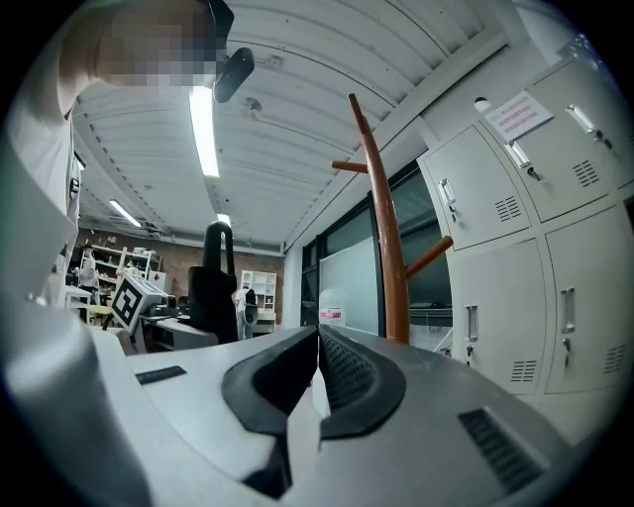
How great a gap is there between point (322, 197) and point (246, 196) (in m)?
1.347

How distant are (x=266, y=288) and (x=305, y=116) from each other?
13.503 feet

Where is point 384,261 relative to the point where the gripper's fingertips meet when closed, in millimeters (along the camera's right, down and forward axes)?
(107, -38, 108)

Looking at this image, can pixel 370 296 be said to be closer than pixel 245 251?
Yes

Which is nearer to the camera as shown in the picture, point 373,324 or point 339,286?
point 373,324

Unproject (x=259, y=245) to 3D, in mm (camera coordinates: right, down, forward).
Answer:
(-1835, -221, 4408)

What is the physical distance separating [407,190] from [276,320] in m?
4.384

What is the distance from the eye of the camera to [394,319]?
0.183 metres

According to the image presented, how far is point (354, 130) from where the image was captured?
1.331 metres

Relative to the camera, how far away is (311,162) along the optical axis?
70.41 inches

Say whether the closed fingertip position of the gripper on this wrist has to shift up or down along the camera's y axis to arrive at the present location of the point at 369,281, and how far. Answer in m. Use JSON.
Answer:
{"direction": "down", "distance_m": 0.321}

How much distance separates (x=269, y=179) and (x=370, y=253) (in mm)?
1800

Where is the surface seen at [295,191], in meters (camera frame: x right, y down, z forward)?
(-0.380, -1.001, 2.347)

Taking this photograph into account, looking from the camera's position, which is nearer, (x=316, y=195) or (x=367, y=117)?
(x=367, y=117)

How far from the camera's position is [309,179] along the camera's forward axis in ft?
6.864

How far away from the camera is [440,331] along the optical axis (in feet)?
3.334

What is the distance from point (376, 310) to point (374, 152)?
1738 mm

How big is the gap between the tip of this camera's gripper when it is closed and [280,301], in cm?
456.3

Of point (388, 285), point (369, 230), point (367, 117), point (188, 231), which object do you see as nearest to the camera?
point (388, 285)

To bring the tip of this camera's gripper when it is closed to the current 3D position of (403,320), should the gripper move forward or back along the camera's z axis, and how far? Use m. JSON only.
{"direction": "forward", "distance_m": 0.072}

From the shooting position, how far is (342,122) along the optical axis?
124.9 cm

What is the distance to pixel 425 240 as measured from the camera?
1223 millimetres

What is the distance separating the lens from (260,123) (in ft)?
3.989

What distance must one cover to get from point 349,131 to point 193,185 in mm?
2495

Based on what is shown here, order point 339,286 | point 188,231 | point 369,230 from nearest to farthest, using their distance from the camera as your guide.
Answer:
point 369,230, point 339,286, point 188,231

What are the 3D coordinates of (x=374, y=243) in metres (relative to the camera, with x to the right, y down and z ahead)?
(0.644, -0.105, 1.652)

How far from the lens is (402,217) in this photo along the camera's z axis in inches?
61.73
